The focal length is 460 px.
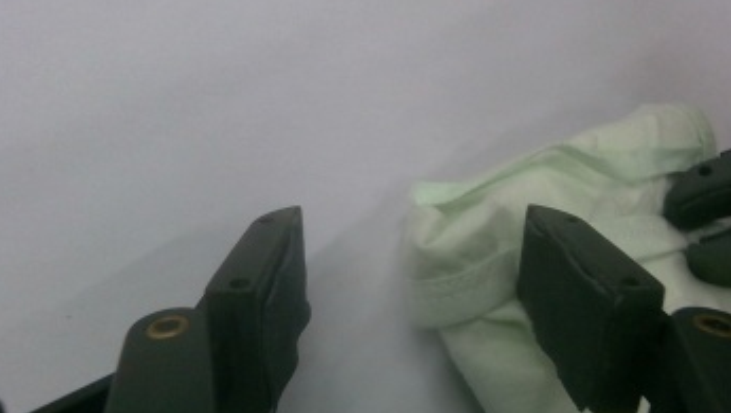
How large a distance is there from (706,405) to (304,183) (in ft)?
0.34

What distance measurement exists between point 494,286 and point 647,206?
54 mm

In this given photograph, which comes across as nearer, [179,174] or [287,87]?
[179,174]

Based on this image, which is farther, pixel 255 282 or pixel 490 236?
pixel 490 236

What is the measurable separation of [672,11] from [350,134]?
0.614ft

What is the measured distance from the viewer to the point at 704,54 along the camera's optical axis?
0.21 m

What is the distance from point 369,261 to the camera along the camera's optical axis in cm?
12.3

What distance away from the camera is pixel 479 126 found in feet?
0.51

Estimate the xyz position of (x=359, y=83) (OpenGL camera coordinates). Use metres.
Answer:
(-0.002, 0.041, -0.155)

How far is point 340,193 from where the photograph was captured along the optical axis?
13.2cm

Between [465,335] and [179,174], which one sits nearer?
[465,335]

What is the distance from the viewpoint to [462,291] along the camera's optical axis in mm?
92

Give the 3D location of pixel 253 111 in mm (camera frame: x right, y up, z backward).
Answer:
(-34, 29, -141)

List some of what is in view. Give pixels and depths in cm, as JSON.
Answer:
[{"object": "cloth", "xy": [482, 214], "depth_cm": 9.8}]

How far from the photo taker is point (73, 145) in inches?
4.87

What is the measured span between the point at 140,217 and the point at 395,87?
0.293 ft

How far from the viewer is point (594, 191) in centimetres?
11.2

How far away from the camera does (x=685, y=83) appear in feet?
0.63
